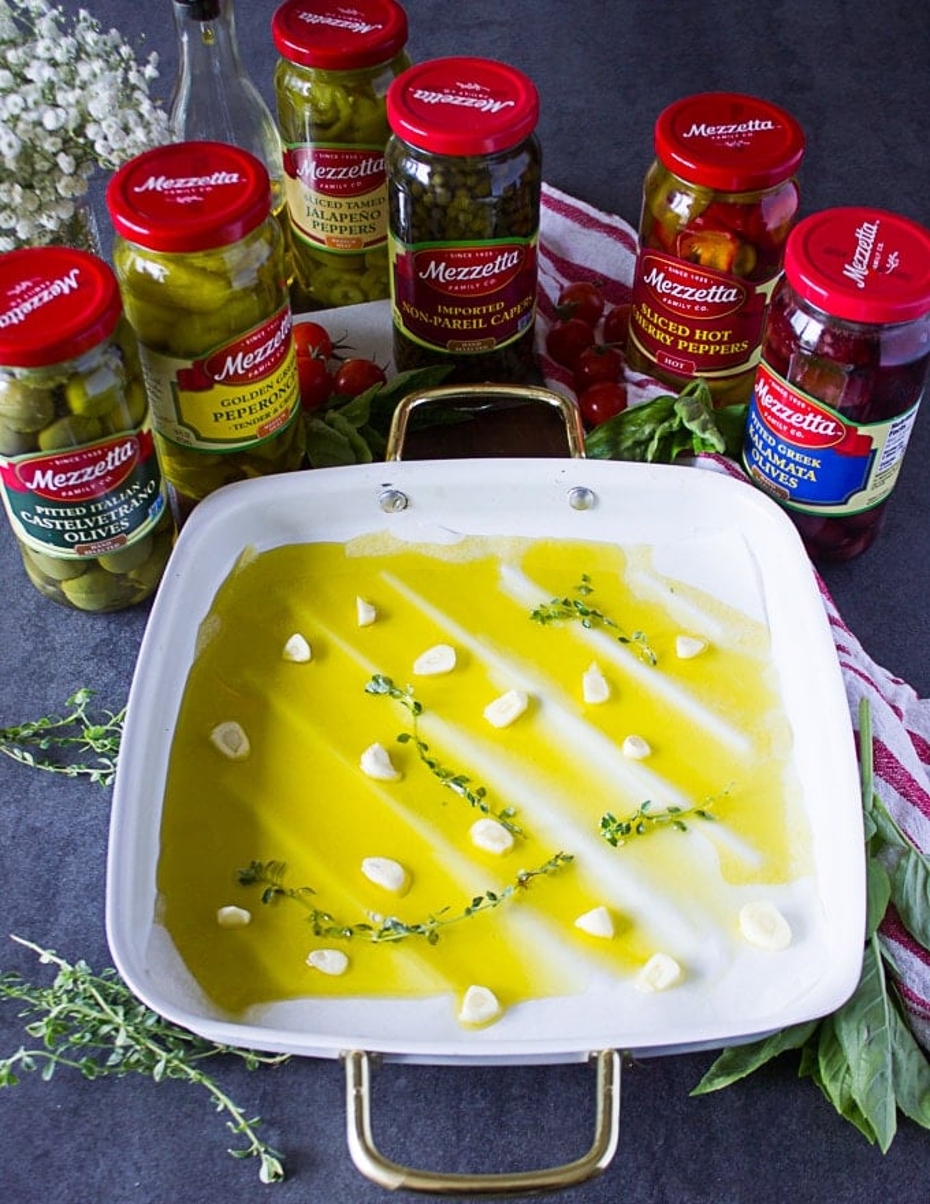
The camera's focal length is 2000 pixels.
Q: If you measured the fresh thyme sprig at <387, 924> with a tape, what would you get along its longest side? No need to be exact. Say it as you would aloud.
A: thirteen centimetres
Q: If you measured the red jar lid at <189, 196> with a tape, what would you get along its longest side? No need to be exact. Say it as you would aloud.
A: seven centimetres
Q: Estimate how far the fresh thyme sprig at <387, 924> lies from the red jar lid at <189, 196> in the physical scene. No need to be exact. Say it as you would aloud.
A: thirty-two centimetres
